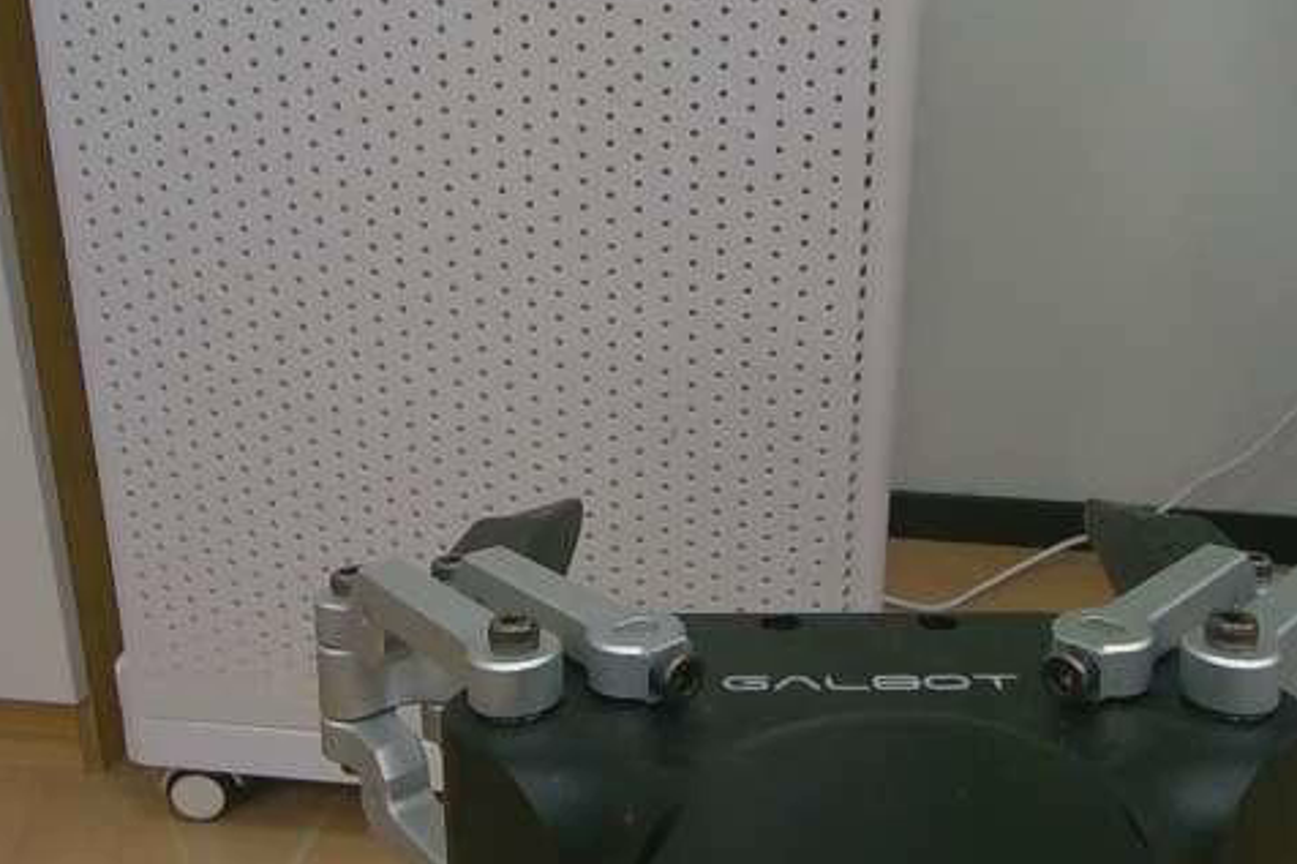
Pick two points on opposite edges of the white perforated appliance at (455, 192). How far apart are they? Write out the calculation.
Physical size ≈ 54.0 cm
Edges: (61, 192), (903, 192)
Size in the image = 903 − 61 = 842 px
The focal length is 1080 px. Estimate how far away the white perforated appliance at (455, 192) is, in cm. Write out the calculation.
Distance = focal length × physical size ÷ size in the image = 1080 × 54.0 ÷ 842 = 69.3 cm
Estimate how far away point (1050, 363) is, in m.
1.215
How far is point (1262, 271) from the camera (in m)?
1.165
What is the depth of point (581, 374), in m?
0.691
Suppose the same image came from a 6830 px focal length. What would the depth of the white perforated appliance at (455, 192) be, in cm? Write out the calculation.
Distance = focal length × physical size ÷ size in the image = 6830 × 54.0 ÷ 842 = 438.0 cm
